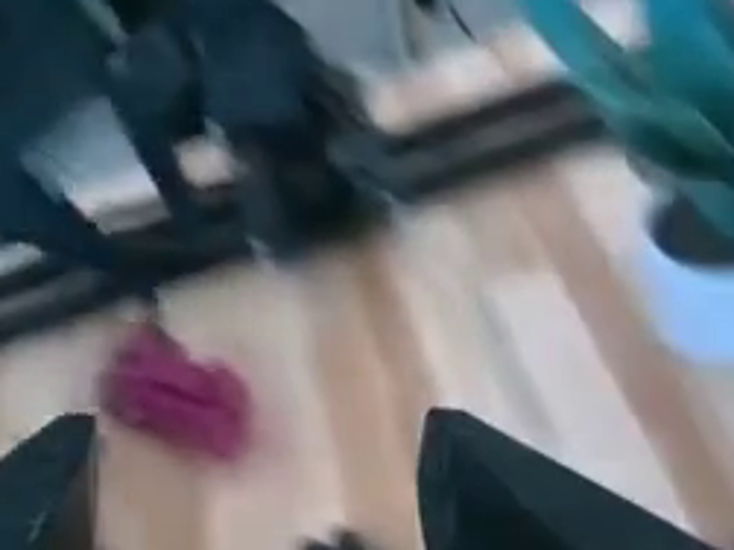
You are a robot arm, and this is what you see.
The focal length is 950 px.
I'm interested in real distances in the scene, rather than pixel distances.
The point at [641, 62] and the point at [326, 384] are 11.0 inches apart.
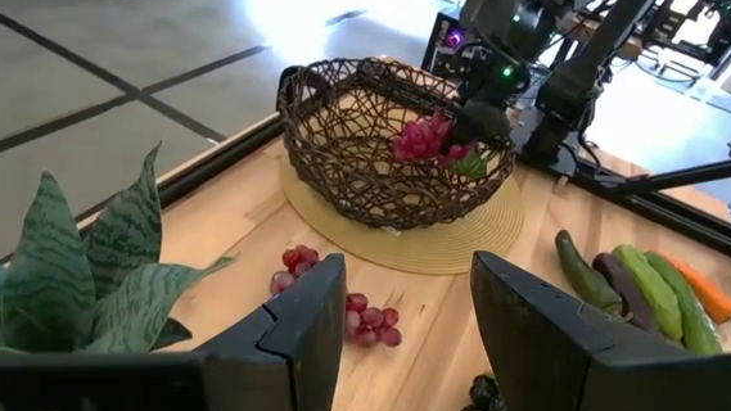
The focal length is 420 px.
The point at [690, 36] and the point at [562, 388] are 110.3 inches apart.
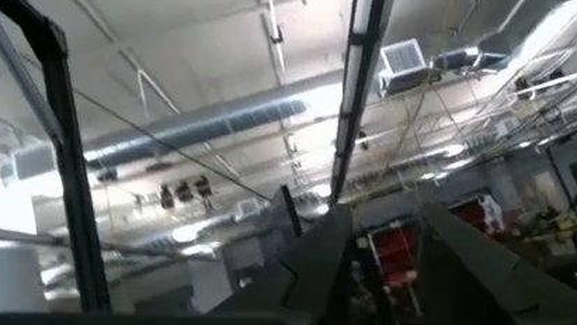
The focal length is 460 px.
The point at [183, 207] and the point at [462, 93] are 128.8 inches apart.
